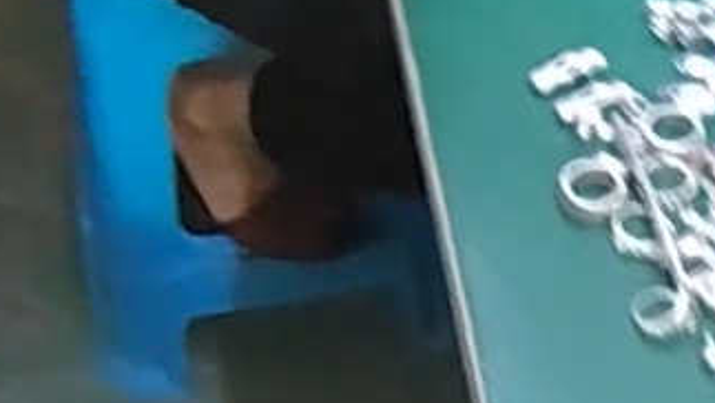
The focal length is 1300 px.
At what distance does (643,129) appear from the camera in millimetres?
543

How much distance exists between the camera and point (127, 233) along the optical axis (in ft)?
4.045

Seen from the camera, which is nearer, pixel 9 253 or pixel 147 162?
pixel 147 162

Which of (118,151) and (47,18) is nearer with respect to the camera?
(118,151)

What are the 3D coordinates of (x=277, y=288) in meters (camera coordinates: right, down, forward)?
(-0.076, 0.084, 1.246)

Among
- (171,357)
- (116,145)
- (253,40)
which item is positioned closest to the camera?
(253,40)

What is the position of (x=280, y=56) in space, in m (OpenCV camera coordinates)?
(-0.062, -0.117, 1.042)

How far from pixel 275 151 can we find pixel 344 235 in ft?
0.379

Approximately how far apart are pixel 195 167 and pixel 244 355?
22.0 centimetres

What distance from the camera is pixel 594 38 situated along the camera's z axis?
0.586 metres

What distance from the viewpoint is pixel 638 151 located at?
53.5cm

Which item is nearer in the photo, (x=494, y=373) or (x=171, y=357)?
(x=494, y=373)

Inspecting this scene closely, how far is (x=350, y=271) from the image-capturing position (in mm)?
1228

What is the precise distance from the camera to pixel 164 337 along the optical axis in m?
1.288

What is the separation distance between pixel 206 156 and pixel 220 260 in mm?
125

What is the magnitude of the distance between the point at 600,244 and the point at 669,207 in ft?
0.113

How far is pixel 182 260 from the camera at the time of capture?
123.6cm

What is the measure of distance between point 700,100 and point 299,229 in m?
0.672

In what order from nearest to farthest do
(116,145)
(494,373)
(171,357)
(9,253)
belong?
(494,373) → (116,145) → (171,357) → (9,253)

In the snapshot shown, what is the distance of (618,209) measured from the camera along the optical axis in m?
0.514

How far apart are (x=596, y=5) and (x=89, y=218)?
2.880ft

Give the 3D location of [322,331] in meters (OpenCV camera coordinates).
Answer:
(-0.034, 0.126, 1.265)

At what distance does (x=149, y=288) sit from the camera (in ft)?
4.131
